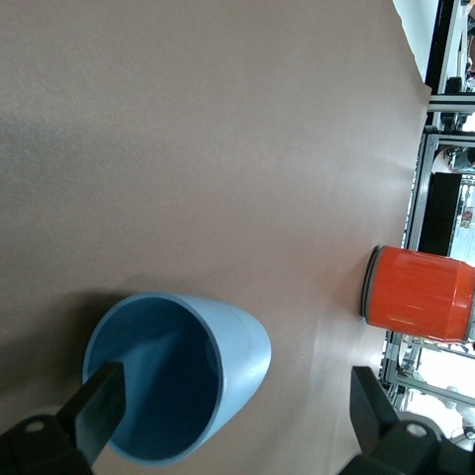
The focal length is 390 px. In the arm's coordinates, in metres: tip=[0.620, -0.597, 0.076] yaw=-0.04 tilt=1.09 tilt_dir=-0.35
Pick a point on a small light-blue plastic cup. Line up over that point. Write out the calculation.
Small light-blue plastic cup: at (194, 353)
Spot straight below the gripper: (218, 379)
Offset right in the picture: about 0.055 m (measured parallel to the ground, though from here the point appears left of the landing spot)
Offset up in the picture: about -0.044 m (measured parallel to the ground, though from here the point appears above the landing spot)
Picture right, in the arm's axes = (cos(yaw), sin(yaw)) = (cos(-0.04), sin(-0.04)) = (0.999, -0.040)
Picture up, in the arm's axes = (-sin(yaw), cos(yaw)) = (0.040, 0.999)
Move = offset right * picture right + offset up * picture up = 0.055 * (0.999, -0.040) + (-0.044) * (0.040, 0.999) = (0.053, -0.046) m
Goal = tip + move = (0.620, -0.597) + (0.053, -0.046) = (0.673, -0.643) m
Distance to move = sqrt(0.053^2 + (-0.046)^2) = 0.070 m
Lined up before moving (within 0.02 m)? 0.070 >= 0.02, so no
